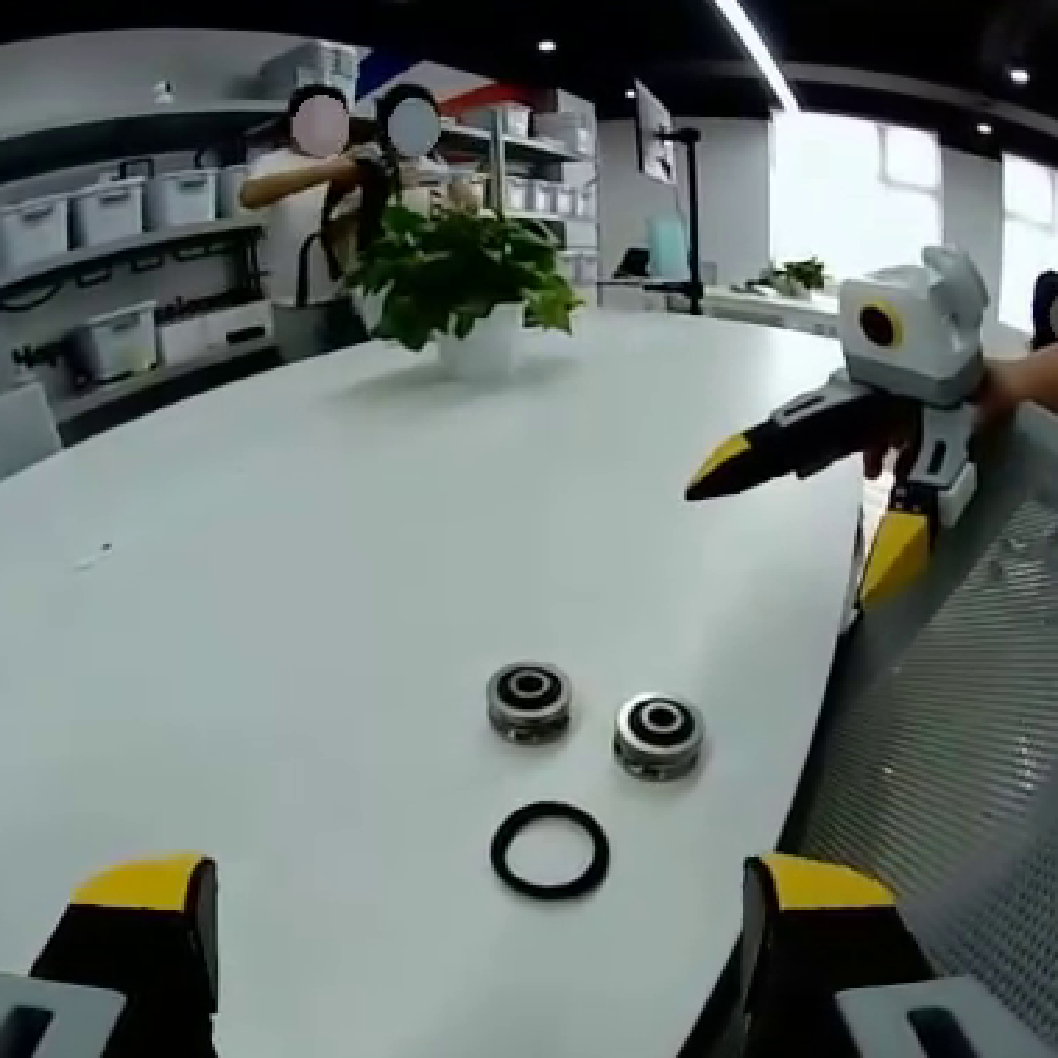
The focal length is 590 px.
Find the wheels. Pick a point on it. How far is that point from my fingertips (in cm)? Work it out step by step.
Where the fingertips would meet: at (518, 869), depth ≈ 11.6 cm
Wheels: at (526, 702), depth ≈ 27.7 cm
Forward = object depth - fingertip depth = 27.7 - 11.6 = 16.1 cm
Right of the fingertips ≈ 0.8 cm
Down from the fingertips ≈ -0.7 cm
Total distance = √(forward² + right² + down²) = √(16.1² + 0.8² + (-0.7)²) = 16.1 cm
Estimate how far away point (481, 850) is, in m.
0.228
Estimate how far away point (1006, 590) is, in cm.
20.9
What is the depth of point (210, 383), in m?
2.480
